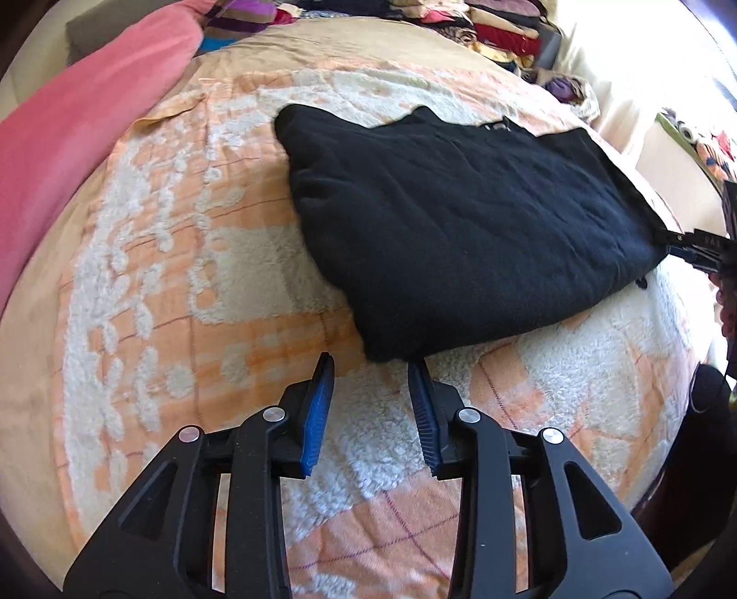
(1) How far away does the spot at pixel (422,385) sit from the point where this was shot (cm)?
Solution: 10.0
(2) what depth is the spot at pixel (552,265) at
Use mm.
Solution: 152
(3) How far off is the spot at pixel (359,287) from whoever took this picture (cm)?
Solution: 12.4
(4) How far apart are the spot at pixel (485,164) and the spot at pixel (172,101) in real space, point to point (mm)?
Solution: 455
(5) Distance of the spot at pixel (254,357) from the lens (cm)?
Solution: 14.1
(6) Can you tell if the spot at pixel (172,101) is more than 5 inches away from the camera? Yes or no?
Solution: Yes.
